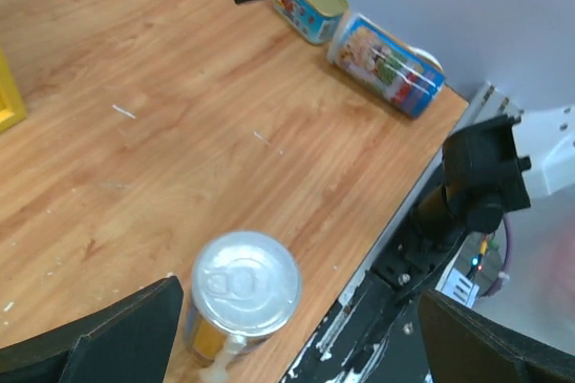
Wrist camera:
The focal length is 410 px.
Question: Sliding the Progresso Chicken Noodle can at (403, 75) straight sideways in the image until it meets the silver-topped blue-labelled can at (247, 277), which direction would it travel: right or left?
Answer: Left

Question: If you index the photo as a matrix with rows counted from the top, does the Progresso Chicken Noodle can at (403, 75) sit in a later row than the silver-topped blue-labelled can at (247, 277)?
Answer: No

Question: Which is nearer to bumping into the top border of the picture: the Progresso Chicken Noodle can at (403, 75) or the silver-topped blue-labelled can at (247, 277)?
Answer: The Progresso Chicken Noodle can

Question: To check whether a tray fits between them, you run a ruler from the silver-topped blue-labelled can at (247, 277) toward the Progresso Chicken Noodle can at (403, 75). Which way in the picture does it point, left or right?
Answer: Right

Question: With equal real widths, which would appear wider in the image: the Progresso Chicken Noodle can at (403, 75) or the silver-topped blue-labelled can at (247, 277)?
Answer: The silver-topped blue-labelled can

